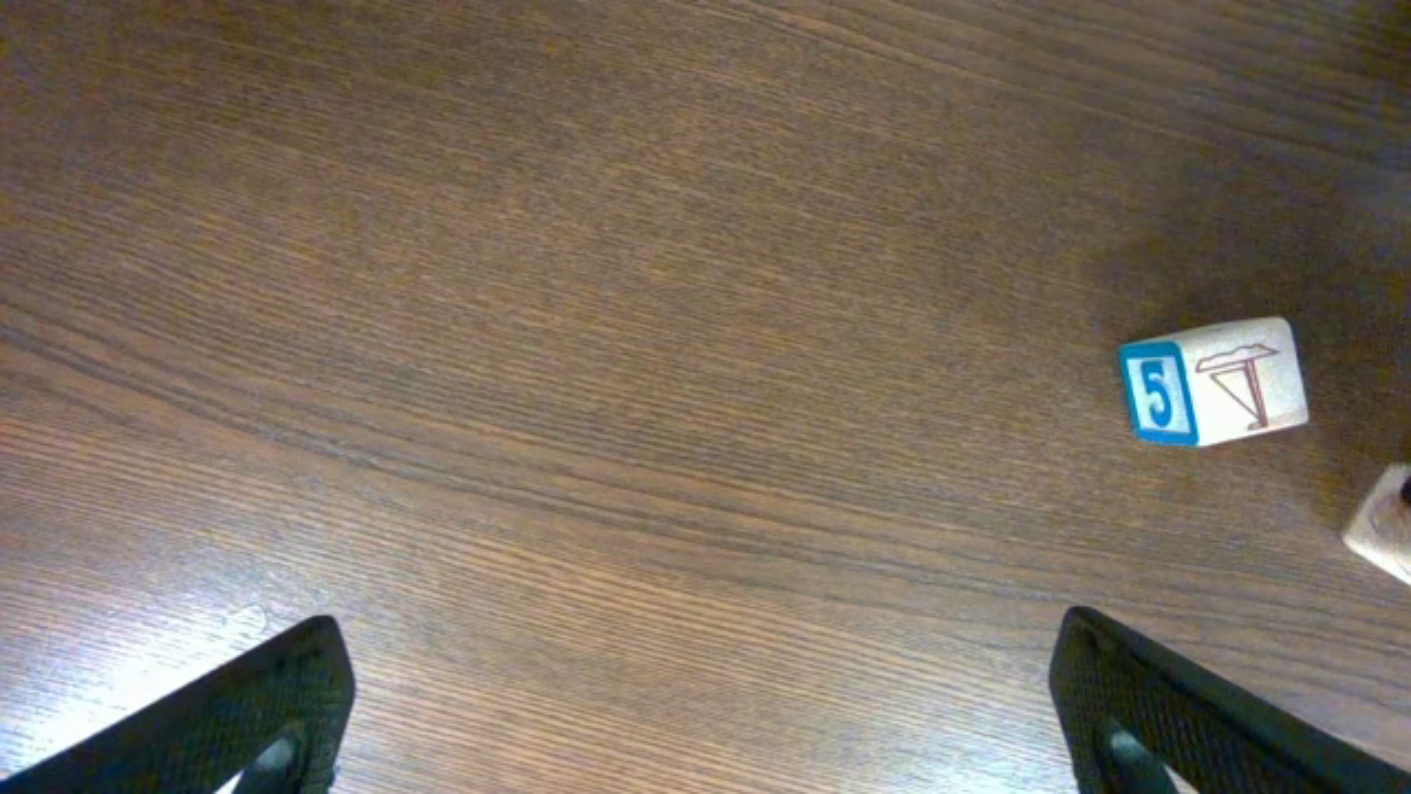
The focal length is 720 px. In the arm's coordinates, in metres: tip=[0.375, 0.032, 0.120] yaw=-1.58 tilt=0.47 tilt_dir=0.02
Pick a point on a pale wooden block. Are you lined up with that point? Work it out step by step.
Pale wooden block: at (1213, 376)
Where the gripper would land: (710, 512)
Gap right in the image: about 0.137 m
Gap up in the image: about 0.042 m
Image right, in the arm's axes = (cos(yaw), sin(yaw)) = (cos(-1.58), sin(-1.58)) = (-0.009, -1.000)
Image up, in the arm's axes = (-sin(yaw), cos(yaw)) = (1.000, -0.009)
Move = gap right * image right + gap up * image up = 0.137 * (-0.009, -1.000) + 0.042 * (1.000, -0.009) = (0.041, -0.137) m
Goal = tip + move = (0.375, 0.032) + (0.041, -0.137) = (0.416, -0.105) m
Length of the move = sqrt(0.041^2 + (-0.137)^2) = 0.143 m
Lined up (within 0.02 m)? 0.143 >= 0.02, so no
